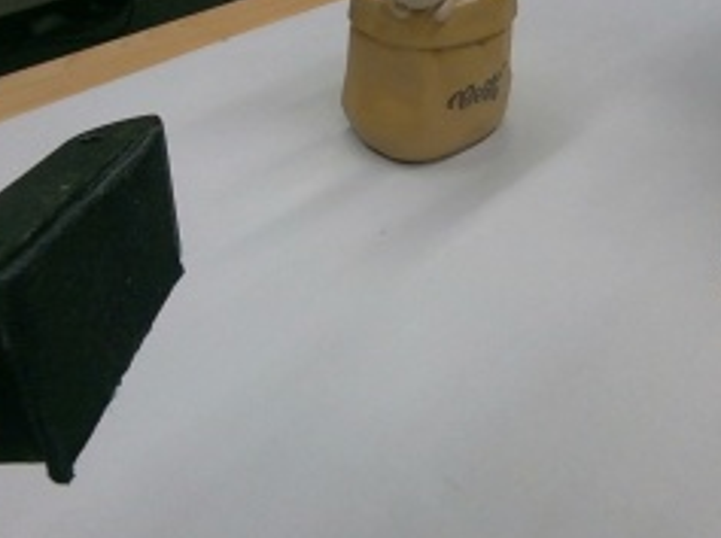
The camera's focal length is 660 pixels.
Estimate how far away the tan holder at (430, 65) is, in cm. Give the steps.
Actual size ≈ 7.6 cm
Edge pixels: (348, 50), (509, 63)
Apparent size = sqrt((509 - 348)^2 + (63 - 50)^2) = 162 px
Distance = focal length * actual size / apparent size = 660 * 7.6 / 162 = 31.0 cm
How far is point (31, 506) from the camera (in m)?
0.19
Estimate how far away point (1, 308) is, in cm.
6.4
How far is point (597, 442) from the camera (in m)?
0.20
